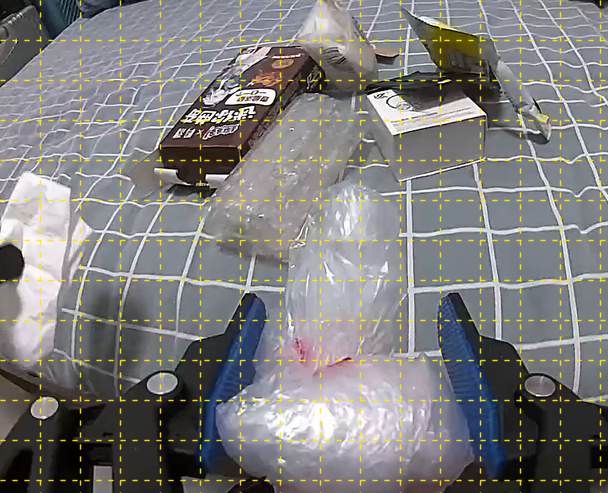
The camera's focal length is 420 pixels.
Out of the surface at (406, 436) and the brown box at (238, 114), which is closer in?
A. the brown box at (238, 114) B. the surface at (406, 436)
B
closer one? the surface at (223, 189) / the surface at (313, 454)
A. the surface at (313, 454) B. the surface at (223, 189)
A
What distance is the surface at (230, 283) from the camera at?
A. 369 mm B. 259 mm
B
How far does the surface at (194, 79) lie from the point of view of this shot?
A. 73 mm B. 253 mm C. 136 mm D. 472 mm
D
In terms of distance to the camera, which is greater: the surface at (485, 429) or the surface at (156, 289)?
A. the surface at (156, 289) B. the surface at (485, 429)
A
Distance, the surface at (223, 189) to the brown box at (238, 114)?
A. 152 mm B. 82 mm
B
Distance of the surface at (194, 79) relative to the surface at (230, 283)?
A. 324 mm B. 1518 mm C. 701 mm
A
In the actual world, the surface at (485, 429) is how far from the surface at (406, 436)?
18 mm
